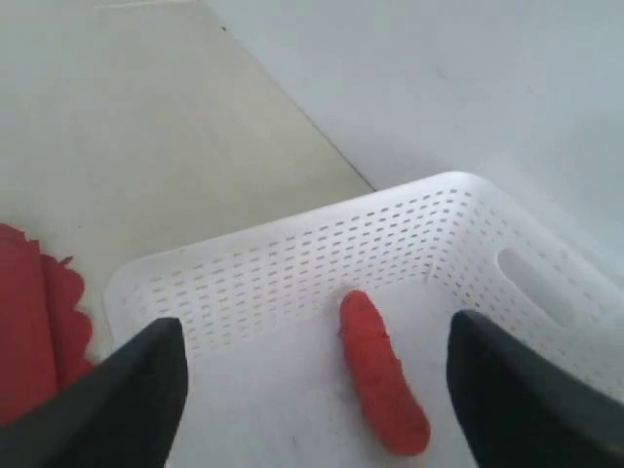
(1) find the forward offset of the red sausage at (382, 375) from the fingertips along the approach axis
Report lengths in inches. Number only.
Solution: 4.7
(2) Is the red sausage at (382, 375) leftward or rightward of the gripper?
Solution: right
